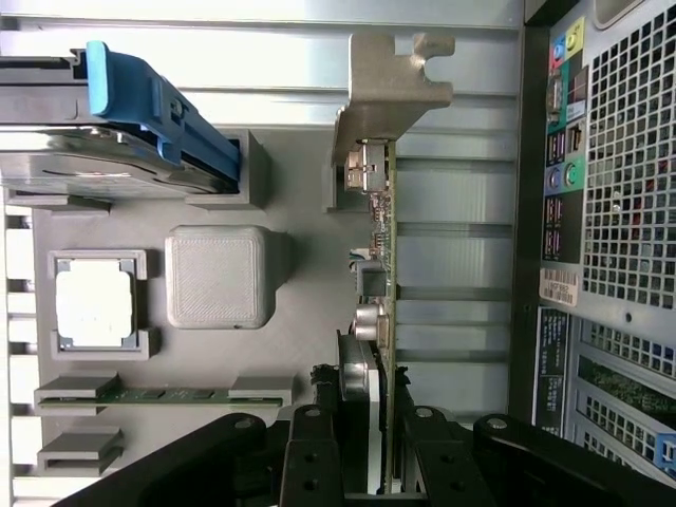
<question>How far away from the viewer does the flat grey plastic tray seen at 297,350 sit?
A: 13.5 centimetres B: 25.7 centimetres</question>
<answer>B</answer>
<question>Give the depth of point 649,190 relative to the camera.
A: 10.3 centimetres B: 16.2 centimetres</question>
<answer>B</answer>
<question>Which of the square silver processor chip seen at 93,301 and the silver metal bracket seen at 390,95 is at the greater distance from the camera?
A: the silver metal bracket B: the square silver processor chip</question>
<answer>B</answer>
<question>What distance separates the small green memory stick seen at 170,396 from the camera?
A: 181.0 centimetres B: 47.0 centimetres C: 24.0 centimetres D: 92.3 centimetres</question>
<answer>C</answer>
<question>Between point 256,476 and point 563,382, which is further from where the shot was taken?
A: point 563,382 B: point 256,476</question>
<answer>A</answer>
<question>Range to point 605,62?
A: 7.7 centimetres B: 18.8 centimetres C: 12.0 centimetres D: 29.3 centimetres</question>
<answer>B</answer>
